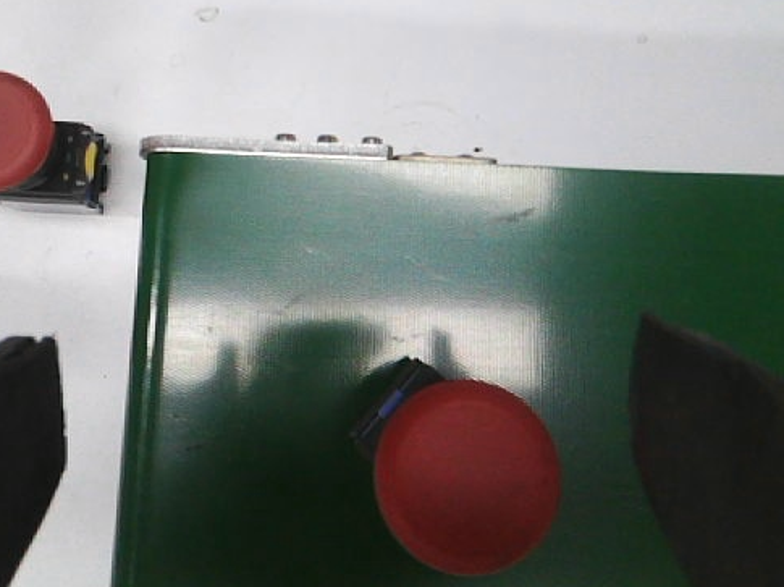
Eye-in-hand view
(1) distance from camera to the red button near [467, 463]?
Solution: Approximately 16.4 cm.
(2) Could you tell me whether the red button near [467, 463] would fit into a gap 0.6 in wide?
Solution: No.
